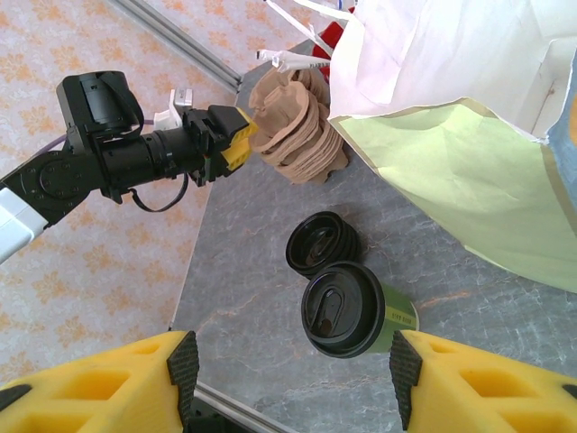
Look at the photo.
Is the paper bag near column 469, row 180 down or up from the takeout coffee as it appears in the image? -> Up.
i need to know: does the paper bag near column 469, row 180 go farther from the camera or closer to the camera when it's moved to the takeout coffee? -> Farther.
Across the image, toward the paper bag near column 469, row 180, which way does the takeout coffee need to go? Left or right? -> Right.
